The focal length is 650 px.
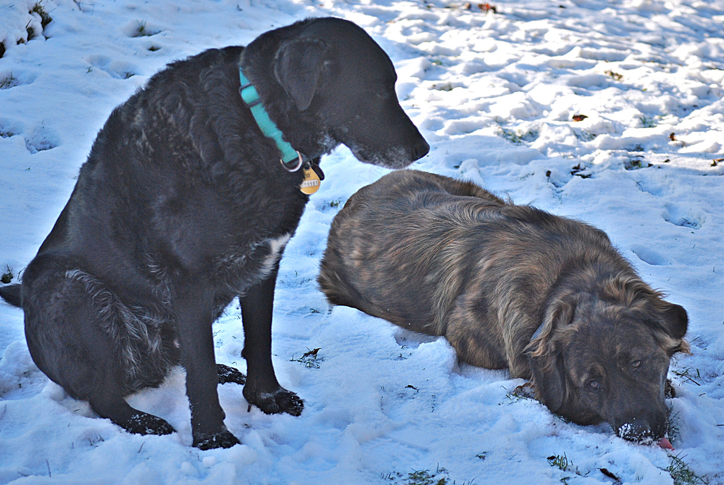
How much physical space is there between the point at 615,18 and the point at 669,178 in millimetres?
4591

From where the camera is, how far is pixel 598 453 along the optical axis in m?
2.84

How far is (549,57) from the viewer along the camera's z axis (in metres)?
7.83

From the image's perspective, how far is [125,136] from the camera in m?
2.82

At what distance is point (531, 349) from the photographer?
3.34 m

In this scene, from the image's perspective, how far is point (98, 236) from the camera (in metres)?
2.90

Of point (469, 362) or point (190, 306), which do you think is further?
point (469, 362)

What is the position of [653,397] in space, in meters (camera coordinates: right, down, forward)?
(1.33, 0.71, 2.93)

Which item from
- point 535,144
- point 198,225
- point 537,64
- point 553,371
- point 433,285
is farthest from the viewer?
point 537,64

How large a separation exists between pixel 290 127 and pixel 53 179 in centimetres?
305

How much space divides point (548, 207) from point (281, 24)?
4202 mm

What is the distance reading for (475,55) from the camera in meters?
7.83

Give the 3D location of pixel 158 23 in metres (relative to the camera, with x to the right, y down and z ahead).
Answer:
(-2.26, -2.43, 7.23)

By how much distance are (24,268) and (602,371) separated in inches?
131

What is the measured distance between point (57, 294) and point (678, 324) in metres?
2.90

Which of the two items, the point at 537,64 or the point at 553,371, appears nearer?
the point at 553,371

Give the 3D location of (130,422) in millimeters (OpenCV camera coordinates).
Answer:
(-1029, 801, 2863)

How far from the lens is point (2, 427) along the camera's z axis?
2745 millimetres

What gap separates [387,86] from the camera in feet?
9.14

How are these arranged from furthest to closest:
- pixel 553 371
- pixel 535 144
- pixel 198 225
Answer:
pixel 535 144 → pixel 553 371 → pixel 198 225

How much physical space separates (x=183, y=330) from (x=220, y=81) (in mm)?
1062

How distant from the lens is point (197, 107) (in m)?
2.69

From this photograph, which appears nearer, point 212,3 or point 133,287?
point 133,287
